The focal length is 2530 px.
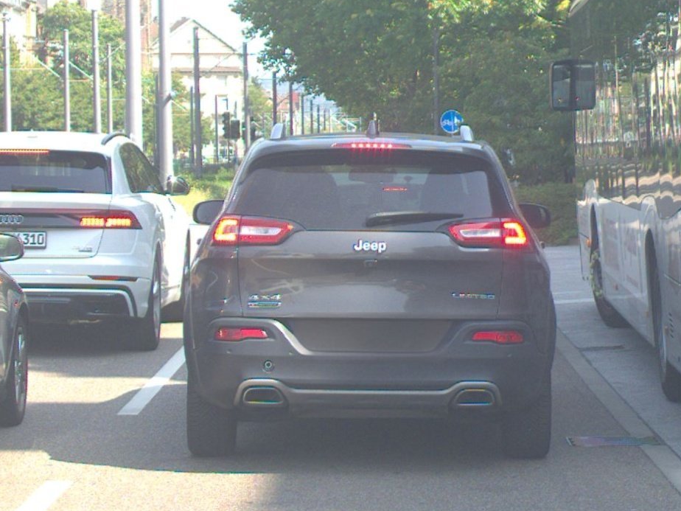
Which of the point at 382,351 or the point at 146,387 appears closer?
the point at 382,351

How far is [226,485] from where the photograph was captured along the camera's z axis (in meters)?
11.8

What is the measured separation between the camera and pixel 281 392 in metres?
11.9

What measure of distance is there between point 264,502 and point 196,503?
0.31m

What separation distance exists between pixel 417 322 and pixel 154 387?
15.8 ft

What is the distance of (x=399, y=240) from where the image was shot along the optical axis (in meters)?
11.9

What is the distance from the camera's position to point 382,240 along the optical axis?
11919 millimetres

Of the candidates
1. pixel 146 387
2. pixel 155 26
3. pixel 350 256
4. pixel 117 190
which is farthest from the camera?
pixel 155 26

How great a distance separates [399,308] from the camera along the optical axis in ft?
39.1

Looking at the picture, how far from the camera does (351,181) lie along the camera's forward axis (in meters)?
12.1

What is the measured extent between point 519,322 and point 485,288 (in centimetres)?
23

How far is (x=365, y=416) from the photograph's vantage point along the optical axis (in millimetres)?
12240

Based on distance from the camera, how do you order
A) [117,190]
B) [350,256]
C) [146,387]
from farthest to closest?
1. [117,190]
2. [146,387]
3. [350,256]

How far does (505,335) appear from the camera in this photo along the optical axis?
474 inches

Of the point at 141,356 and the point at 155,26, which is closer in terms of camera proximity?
the point at 141,356

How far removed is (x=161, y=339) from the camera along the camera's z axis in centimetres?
1885

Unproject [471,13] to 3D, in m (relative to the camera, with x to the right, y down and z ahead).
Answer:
(3.50, -6.42, 67.34)

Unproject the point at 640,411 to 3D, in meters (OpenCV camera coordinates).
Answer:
(1.82, 0.93, 15.28)

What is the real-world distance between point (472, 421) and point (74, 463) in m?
1.98

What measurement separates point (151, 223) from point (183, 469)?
654 cm

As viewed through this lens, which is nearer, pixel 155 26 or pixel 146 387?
pixel 146 387

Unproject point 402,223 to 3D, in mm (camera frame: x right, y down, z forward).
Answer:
(291, -148, 11962)

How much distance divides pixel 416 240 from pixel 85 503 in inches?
78.1
